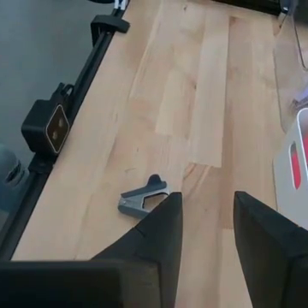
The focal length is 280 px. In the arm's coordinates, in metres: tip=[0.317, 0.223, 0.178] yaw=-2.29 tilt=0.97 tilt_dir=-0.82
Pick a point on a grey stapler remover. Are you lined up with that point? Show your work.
Grey stapler remover: pixel (142, 196)
Going straight down, the gripper lands at: (167, 289)
Offset right in the image ≈ -0.031 m
Offset up in the image ≈ 0.087 m
Image right, in the arm's axes = (cos(yaw), sin(yaw)) = (cos(-2.29), sin(-2.29)) = (-0.659, -0.752)
Image up, in the arm's axes = (-sin(yaw), cos(yaw)) = (0.752, -0.659)
Move = offset right × image right + offset up × image up = -0.031 × (-0.659, -0.752) + 0.087 × (0.752, -0.659) = (0.086, -0.034) m
New position = tip + move = (0.317, 0.223) + (0.086, -0.034) = (0.403, 0.189) m
Length of the move = √(0.086² + (-0.034)²) = 0.092 m
Lined up (within 0.02 m)? 0.092 ≥ 0.02, so no
